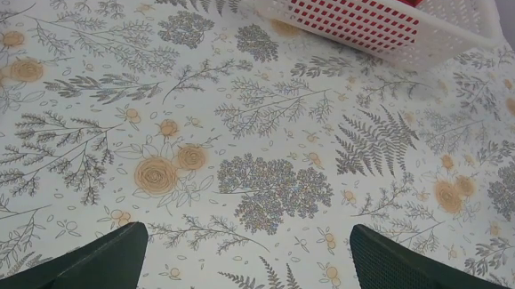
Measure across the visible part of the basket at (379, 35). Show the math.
Actual span ≈ 28.5 cm
Edge pixels: (284, 21), (499, 21)
Span in the image = 499 - 284 = 215 px
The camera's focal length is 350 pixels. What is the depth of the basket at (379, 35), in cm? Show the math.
Depth = focal length * actual span / span in the image = 350 * 28.5 / 215 = 46.4 cm
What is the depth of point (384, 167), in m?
0.431
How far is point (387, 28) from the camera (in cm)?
45.1
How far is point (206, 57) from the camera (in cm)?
40.8
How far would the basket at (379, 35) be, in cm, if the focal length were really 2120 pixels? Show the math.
Depth = focal length * actual span / span in the image = 2120 * 28.5 / 215 = 281.0 cm
